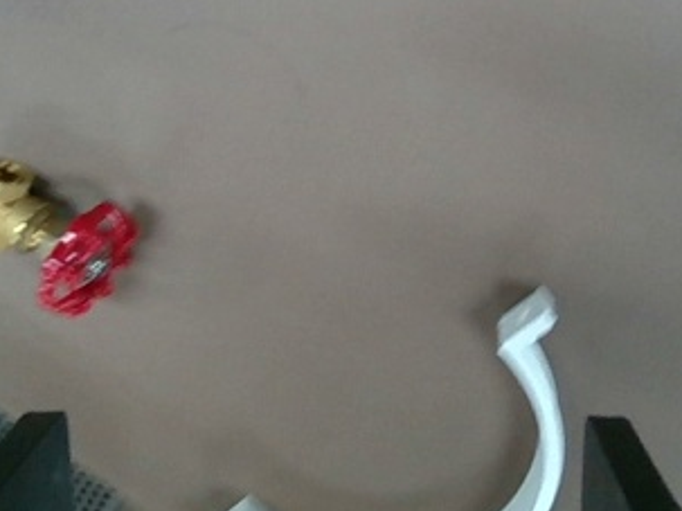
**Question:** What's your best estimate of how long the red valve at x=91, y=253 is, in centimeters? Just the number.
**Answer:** 4.9

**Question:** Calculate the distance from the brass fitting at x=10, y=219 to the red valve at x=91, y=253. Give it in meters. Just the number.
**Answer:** 0.043

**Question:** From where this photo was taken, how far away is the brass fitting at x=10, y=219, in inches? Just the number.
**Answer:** 14.4

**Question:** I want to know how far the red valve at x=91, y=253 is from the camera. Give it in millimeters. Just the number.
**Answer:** 352

